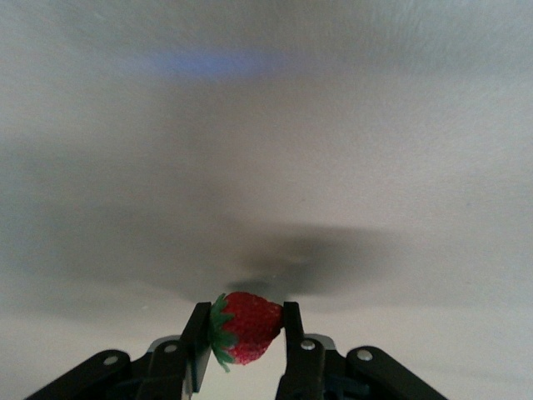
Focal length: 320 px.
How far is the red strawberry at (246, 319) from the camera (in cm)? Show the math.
Physical size ≈ 3.1 cm
Edges: (246, 292), (246, 363)
Size in pixels = 363 - 292 = 71 px
Depth = focal length · physical size / size in pixels = 320 · 3.1 / 71 = 14.0 cm
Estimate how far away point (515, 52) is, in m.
0.09
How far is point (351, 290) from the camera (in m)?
0.16
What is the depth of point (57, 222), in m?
0.15
